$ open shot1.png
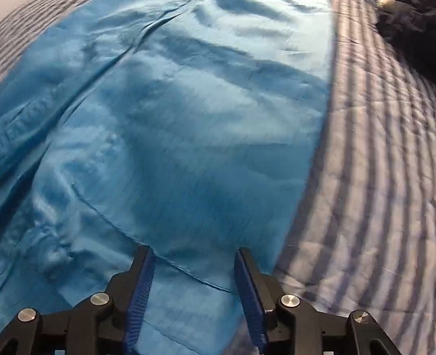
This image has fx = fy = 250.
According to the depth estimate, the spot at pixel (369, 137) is 0.186 metres from the camera.
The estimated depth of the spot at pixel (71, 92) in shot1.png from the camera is 0.173 metres.
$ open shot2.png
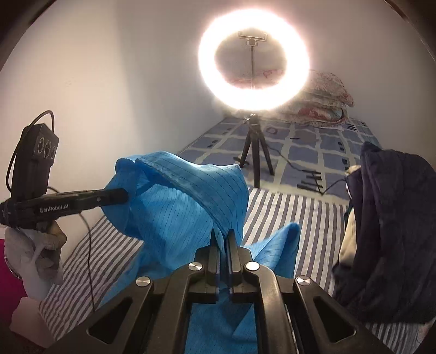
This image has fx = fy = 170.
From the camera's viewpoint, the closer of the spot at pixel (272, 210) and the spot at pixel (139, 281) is the spot at pixel (139, 281).
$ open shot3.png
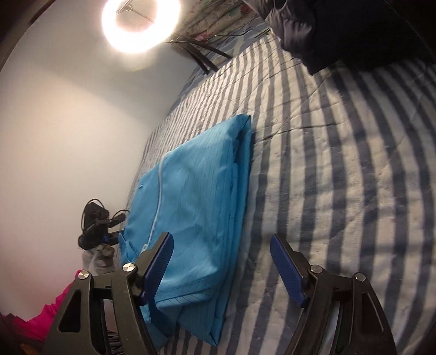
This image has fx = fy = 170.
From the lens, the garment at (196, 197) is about 0.176 metres away.
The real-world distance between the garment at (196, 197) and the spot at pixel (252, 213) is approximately 0.060 metres.
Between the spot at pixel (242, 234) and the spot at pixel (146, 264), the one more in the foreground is the spot at pixel (146, 264).
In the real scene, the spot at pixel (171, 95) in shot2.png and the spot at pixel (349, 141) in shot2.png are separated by 0.887 metres, point to point.
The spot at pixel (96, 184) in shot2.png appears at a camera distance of 0.432 metres.
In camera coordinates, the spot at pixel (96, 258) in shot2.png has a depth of 0.350 metres.
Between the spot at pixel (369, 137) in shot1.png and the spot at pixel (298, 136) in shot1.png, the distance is 0.078 metres.
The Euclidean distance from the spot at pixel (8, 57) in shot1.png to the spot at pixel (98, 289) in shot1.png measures 0.319 metres.
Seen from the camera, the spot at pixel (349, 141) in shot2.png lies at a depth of 0.652 metres.
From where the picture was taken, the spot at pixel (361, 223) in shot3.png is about 0.080 metres away.
